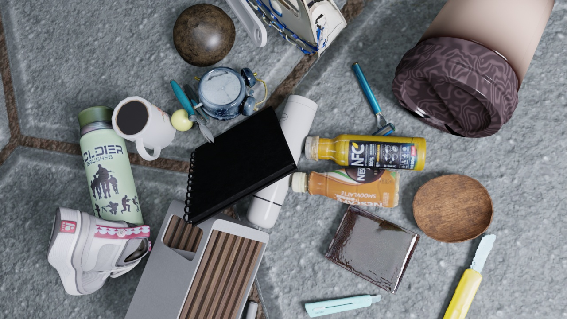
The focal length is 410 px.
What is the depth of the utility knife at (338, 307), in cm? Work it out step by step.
Opposite edges: (306, 311), (380, 299)
Actual size parallel to the image plane: about 11.7 cm
Size in pixels = sqrt((380 - 306)^2 + (311 - 299)^2) = 75 px
Depth = focal length * actual size / size in pixels = 410 * 11.7 / 75 = 64.0 cm
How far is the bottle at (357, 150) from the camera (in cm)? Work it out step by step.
Opposite edges: (304, 149), (426, 154)
Actual size parallel to the image plane: about 19.6 cm
Size in pixels = sqrt((426 - 304)^2 + (154 - 149)^2) = 122 px
Depth = focal length * actual size / size in pixels = 410 * 19.6 / 122 = 65.9 cm
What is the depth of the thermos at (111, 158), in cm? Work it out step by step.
Opposite edges: (95, 106), (120, 221)
Actual size parallel to the image plane: about 21.2 cm
Size in pixels = sqrt((120 - 95)^2 + (221 - 106)^2) = 118 px
Depth = focal length * actual size / size in pixels = 410 * 21.2 / 118 = 73.7 cm
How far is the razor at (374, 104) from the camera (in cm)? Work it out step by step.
Opposite edges: (351, 65), (390, 134)
Actual size parallel to the image plane: about 13.3 cm
Size in pixels = sqrt((390 - 351)^2 + (134 - 65)^2) = 79 px
Depth = focal length * actual size / size in pixels = 410 * 13.3 / 79 = 69.0 cm
